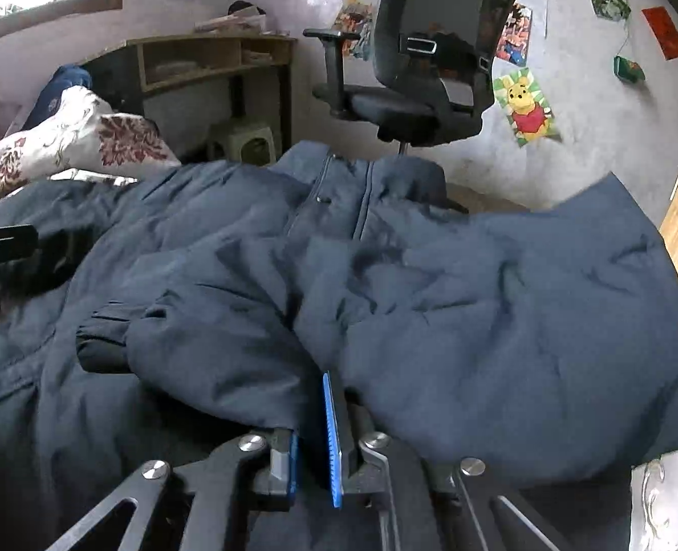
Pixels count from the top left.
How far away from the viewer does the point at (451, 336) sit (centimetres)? 13.4cm
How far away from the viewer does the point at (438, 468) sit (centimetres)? 6.9cm
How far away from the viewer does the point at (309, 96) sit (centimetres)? 150.4cm
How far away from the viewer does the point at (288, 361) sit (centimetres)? 11.3cm
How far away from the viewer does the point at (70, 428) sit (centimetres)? 10.4cm
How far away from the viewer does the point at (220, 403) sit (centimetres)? 9.6cm
